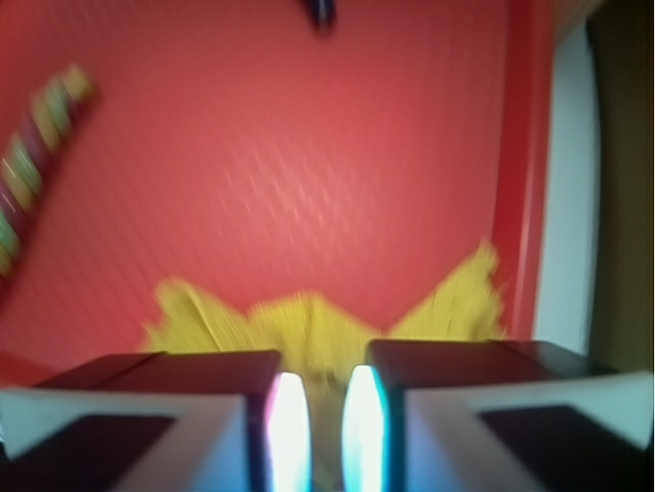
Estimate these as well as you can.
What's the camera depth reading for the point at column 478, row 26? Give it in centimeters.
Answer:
18.4
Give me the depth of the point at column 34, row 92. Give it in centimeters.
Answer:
16.4
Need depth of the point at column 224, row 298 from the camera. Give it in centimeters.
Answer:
16.1
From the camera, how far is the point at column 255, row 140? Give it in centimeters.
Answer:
17.0
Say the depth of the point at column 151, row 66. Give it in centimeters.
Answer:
16.9
